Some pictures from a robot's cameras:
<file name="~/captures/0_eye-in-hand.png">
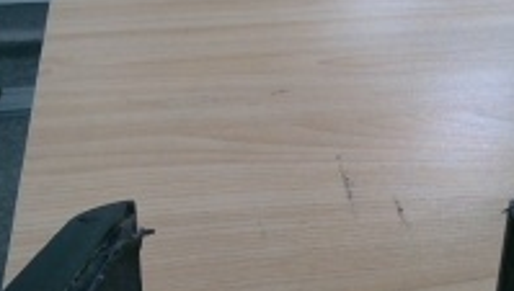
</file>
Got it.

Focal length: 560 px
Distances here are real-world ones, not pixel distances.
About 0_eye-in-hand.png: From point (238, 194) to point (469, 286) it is 10.7cm.
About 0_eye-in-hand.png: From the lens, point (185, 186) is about 26.0cm away.
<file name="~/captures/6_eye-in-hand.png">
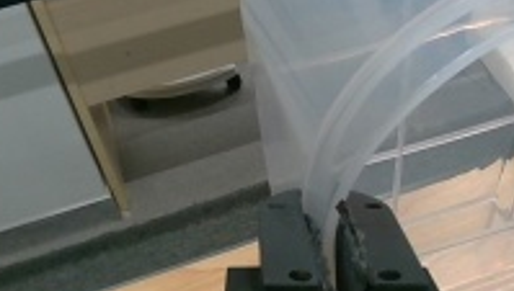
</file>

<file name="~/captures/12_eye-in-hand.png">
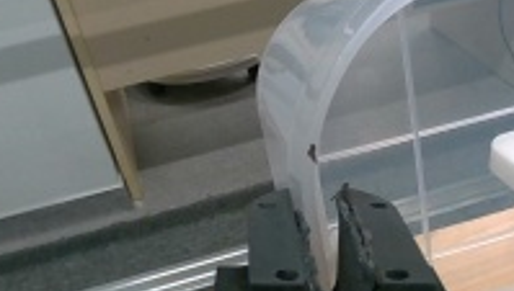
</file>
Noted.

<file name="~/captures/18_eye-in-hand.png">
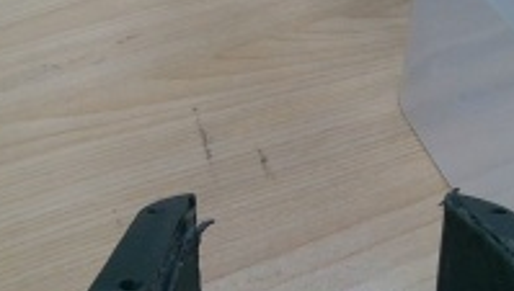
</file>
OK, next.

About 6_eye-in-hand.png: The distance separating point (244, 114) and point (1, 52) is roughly 79.8cm.
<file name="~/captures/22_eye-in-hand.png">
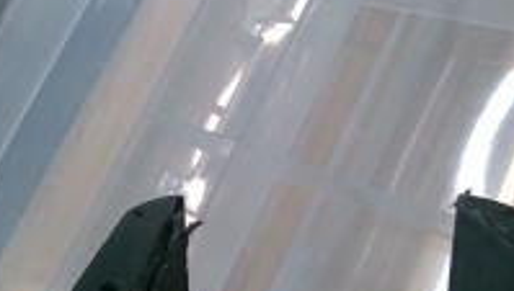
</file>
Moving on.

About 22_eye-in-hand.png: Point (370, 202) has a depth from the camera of 32.7cm.
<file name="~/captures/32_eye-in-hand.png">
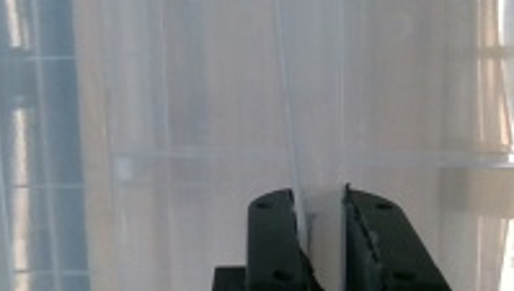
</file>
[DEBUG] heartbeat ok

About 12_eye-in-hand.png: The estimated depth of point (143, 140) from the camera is 171.0cm.
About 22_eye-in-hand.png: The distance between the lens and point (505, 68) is 32.9cm.
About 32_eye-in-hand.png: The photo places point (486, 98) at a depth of 25.3cm.
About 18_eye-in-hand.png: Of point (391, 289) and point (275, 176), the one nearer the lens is point (391, 289).
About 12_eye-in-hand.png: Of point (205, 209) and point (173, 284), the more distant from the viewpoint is point (205, 209).
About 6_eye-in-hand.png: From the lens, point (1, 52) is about 122.2cm away.
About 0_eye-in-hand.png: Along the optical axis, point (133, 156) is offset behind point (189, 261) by 4.5cm.
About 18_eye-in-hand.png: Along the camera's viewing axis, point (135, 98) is 25.9cm out.
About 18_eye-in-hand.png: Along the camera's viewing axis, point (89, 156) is 24.4cm out.
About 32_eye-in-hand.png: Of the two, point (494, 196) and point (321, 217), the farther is point (494, 196).
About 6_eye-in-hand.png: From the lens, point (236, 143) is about 170.8cm away.
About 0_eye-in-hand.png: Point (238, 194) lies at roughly 25.7cm from the camera.
